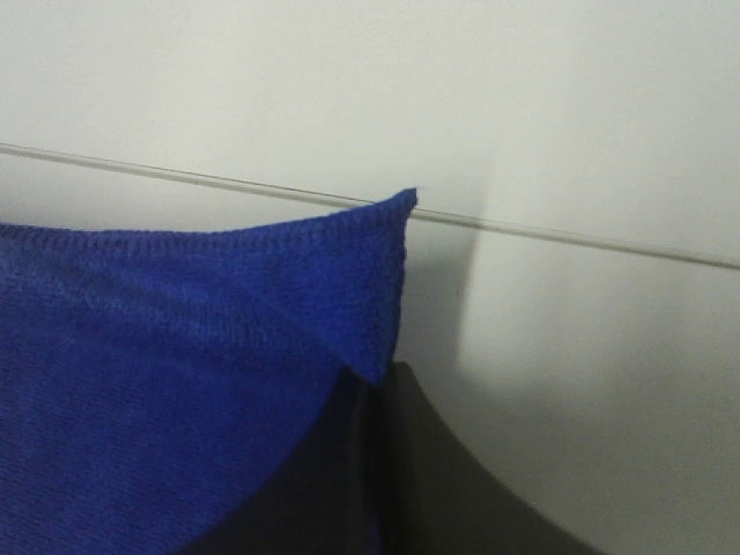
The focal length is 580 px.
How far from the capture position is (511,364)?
0.470ft

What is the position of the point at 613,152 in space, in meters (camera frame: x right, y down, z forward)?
(0.065, -0.028, 0.155)

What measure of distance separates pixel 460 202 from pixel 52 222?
4.86 inches

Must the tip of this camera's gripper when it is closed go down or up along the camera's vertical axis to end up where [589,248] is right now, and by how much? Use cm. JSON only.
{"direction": "up", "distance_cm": 3.4}

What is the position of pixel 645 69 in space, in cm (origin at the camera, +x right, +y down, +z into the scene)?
(7.6, -5.2, 16.0)

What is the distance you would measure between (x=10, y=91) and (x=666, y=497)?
0.227 meters

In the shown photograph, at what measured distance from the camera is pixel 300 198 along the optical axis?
16.7 cm

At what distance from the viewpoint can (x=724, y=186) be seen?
147 mm

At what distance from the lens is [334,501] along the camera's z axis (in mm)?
71

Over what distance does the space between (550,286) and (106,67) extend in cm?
15.7

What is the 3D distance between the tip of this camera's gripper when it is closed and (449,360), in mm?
33

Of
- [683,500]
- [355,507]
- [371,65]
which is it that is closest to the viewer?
[355,507]

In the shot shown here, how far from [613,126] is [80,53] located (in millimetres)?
171

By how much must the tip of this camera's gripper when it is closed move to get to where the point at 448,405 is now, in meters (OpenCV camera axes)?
(0.019, 0.005, 0.022)

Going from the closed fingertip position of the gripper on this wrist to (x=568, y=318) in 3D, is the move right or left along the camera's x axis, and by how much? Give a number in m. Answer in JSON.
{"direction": "right", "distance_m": 0.049}

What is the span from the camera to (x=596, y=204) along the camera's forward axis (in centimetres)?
15.2

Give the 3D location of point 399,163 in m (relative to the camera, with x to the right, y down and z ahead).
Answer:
(0.008, -0.027, 0.166)

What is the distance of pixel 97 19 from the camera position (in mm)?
201

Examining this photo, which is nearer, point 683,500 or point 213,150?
point 683,500

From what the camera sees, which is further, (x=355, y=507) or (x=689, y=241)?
(x=689, y=241)

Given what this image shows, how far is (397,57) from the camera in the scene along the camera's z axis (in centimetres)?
17.5

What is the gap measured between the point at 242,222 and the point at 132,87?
6.4 cm

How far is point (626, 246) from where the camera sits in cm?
14.7

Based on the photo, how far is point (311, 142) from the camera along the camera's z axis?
0.173 m

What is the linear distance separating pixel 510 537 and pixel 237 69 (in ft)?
0.527

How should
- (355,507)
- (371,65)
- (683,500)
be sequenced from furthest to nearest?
(371,65)
(683,500)
(355,507)
